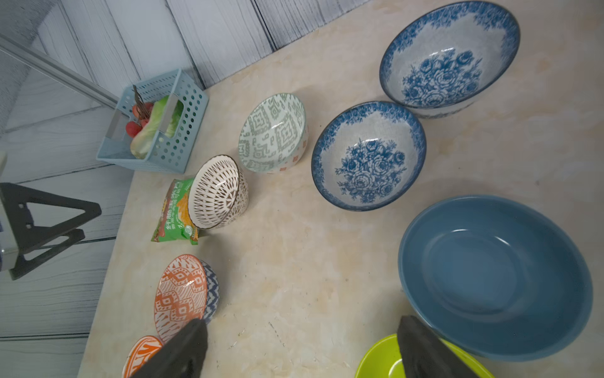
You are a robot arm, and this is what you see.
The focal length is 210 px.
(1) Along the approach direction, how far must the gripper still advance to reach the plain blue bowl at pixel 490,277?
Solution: 7.7 cm
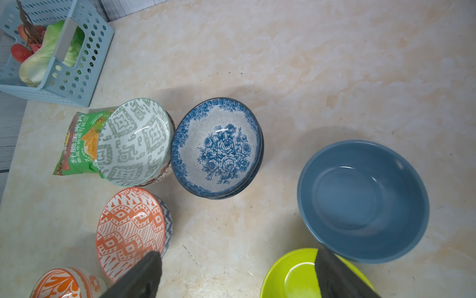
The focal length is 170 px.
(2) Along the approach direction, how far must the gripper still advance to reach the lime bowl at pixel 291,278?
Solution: 5.5 cm
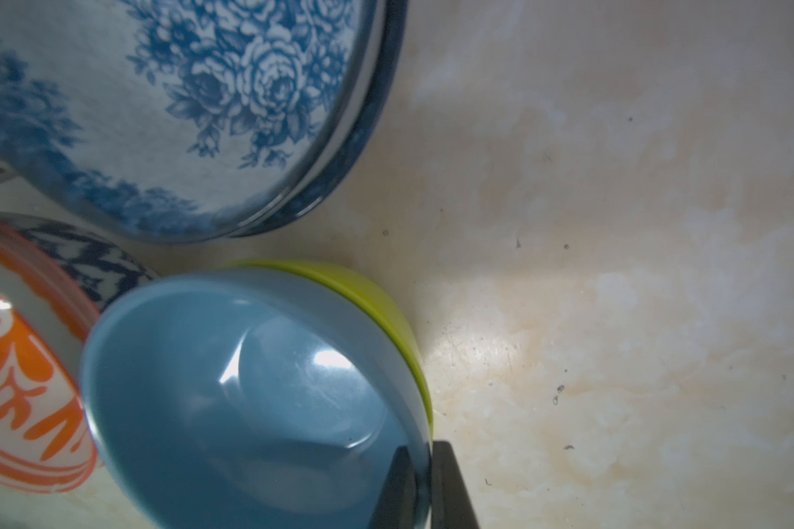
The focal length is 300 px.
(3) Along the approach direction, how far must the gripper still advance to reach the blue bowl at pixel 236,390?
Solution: 3.0 cm
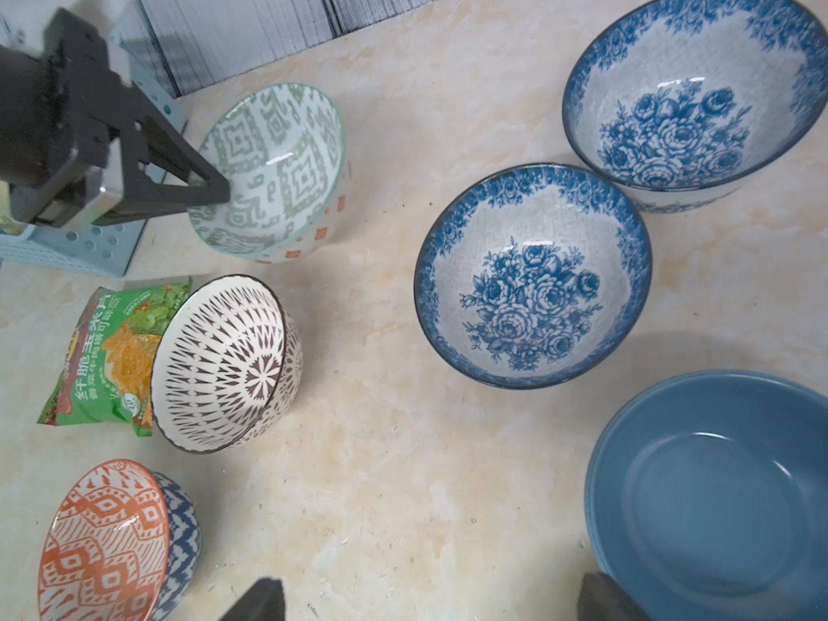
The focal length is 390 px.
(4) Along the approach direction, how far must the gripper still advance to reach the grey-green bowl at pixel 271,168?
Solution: 25.2 cm
